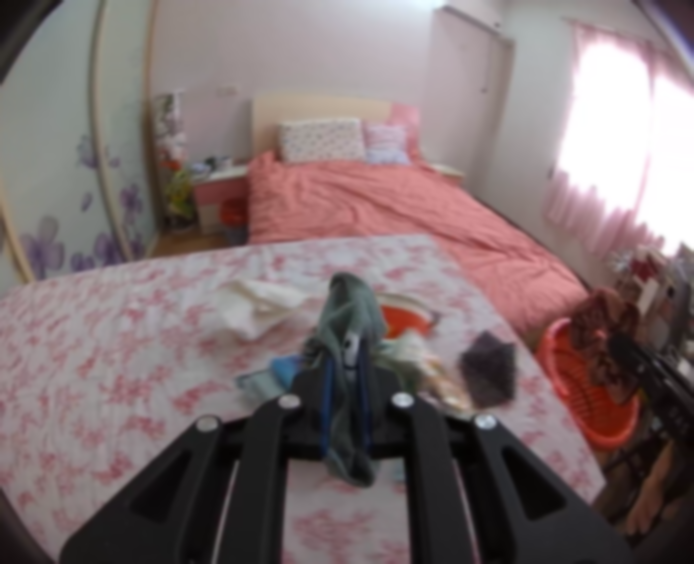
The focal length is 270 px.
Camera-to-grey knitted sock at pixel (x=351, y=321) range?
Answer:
12.0 cm.
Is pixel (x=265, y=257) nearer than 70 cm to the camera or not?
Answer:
Yes.
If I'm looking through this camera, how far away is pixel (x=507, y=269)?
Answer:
94.9 cm.
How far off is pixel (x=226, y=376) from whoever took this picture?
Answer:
25.6 cm.
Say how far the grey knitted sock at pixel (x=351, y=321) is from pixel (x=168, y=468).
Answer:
9.4 cm.
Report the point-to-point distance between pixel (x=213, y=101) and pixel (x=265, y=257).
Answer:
202.6 cm.
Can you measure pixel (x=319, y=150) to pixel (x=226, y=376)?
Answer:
193.9 cm.
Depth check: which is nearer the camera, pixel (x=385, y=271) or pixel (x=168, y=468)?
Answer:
Pixel (x=168, y=468).
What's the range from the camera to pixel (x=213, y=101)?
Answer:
156.4 cm.
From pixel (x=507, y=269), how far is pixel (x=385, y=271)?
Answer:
79.1 cm.
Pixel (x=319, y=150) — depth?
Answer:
184.6 cm.
